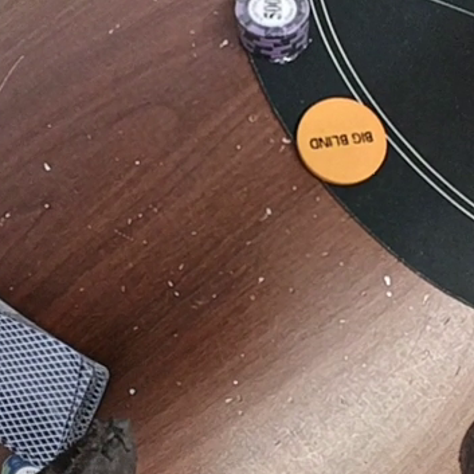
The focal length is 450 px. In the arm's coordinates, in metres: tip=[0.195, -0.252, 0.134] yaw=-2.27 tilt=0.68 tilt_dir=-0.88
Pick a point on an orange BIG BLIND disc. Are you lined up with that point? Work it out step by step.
Orange BIG BLIND disc: pixel (341, 140)
Where the gripper would land, going straight down: (265, 381)
Error right in the image ≈ 0.039 m
Error up in the image ≈ 0.123 m
Image right, in the arm's axes = (cos(yaw), sin(yaw)) = (cos(-2.27), sin(-2.27)) = (-0.644, -0.765)
Image up, in the arm's axes = (-sin(yaw), cos(yaw)) = (0.765, -0.644)
Move = error right × image right + error up × image up = 0.039 × (-0.644, -0.765) + 0.123 × (0.765, -0.644) = (0.069, -0.109) m
New position = tip + move = (0.195, -0.252) + (0.069, -0.109) = (0.264, -0.361) m
Length of the move = √(0.069² + (-0.109)²) = 0.129 m
Lined up (within 0.02 m)? 0.129 ≥ 0.02, so no
